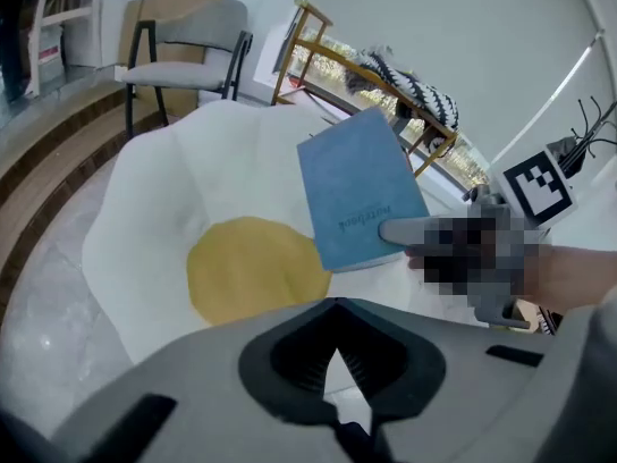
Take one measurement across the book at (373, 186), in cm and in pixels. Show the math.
True span ≈ 14.6 cm
Edge pixels: (310, 210), (412, 172)
Span in pixels = √((412 - 310)² + (210 - 172)²) = 109 px
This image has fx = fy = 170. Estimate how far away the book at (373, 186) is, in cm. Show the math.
Distance from the camera = focal length × true span / span in pixels = 170 × 14.6 / 109 = 22.8 cm
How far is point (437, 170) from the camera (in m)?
1.29
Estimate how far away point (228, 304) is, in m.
0.33
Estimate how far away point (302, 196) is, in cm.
55.4
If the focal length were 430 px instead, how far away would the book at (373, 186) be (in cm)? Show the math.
Distance from the camera = focal length × true span / span in pixels = 430 × 14.6 / 109 = 57.6 cm
